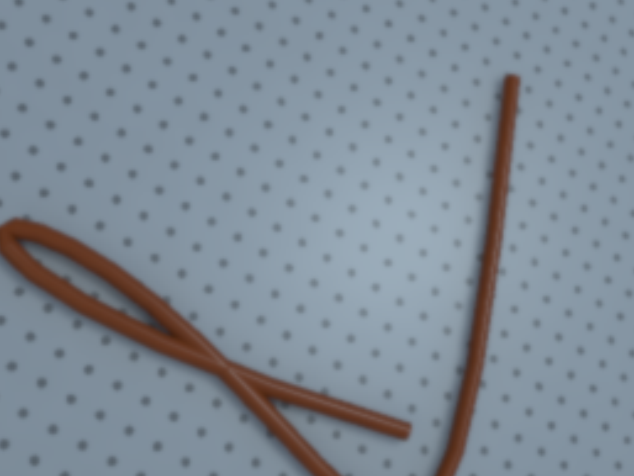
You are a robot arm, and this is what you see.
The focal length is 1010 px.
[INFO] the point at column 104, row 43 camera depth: 334 millimeters
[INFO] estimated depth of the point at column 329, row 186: 350 millimeters
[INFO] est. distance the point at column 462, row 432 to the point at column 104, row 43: 176 millimeters
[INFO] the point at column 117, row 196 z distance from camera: 326 millimeters
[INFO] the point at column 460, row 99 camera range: 374 millimeters
